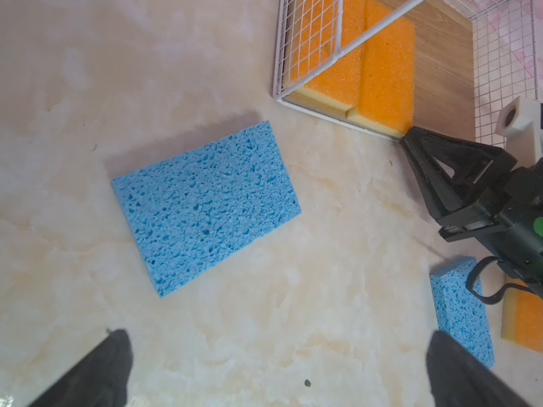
Prompt: Checking alignment with the blue sponge located at (210, 199): does the arm go left or right? Tell me briefly.
Response: Left, no doubt.

Prompt: Checking alignment with the orange sponge located at (383, 111): does the arm go left or right? Tell me briefly.
Response: Right, no doubt.

Prompt: How far should I advance the hand so its fingertips are level with the orange sponge located at (383, 111)? Tell me briefly.
Response: Around 0.220 metres to go.

Prompt: Tell me the along-axis distance from the gripper's tips to the blue sponge located at (210, 199). Tell me briefly.
Response: 0.124 metres in the pointing direction.

Prompt: How far up or down in the gripper frame must the TCP shift to be aligned with the orange sponge located at (383, 111)? Tell me briefly.
Response: Go 0.007 metres up.

